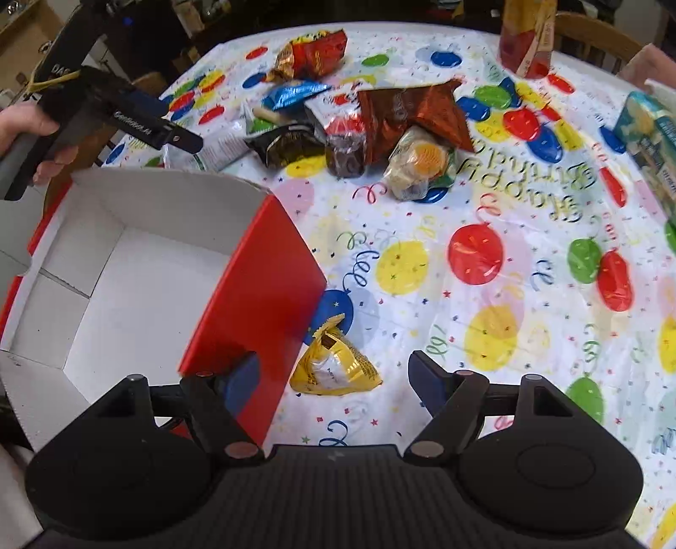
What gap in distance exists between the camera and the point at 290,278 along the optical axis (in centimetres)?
18.3

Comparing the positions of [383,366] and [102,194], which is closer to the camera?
[383,366]

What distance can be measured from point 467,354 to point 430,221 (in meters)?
0.106

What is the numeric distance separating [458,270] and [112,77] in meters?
0.374

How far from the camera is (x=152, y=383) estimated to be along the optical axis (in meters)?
0.236

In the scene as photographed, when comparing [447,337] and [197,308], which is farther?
[197,308]

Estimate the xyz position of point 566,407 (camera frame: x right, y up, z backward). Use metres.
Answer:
(0.065, -0.035, -0.065)

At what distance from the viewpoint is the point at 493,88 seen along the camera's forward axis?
28.6 centimetres

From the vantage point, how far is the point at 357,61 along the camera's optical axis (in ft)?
1.168

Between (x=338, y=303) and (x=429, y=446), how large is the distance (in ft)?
0.570

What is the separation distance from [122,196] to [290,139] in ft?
0.555

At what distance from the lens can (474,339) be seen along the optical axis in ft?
0.648

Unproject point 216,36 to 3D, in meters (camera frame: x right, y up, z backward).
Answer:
(-0.987, 2.060, -1.921)

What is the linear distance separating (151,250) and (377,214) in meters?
0.235

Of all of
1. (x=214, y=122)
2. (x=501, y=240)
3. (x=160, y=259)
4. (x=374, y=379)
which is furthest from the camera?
(x=214, y=122)

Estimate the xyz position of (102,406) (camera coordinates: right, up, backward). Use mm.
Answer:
(-64, -34, -65)

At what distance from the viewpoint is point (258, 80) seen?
388 mm

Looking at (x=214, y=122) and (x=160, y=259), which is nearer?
(x=160, y=259)

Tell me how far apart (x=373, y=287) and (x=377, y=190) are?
89mm

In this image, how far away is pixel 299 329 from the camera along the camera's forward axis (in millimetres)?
212

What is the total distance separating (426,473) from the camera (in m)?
0.049

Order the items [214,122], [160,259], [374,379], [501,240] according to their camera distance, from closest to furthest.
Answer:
[374,379], [501,240], [160,259], [214,122]

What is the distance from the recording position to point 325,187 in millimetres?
274
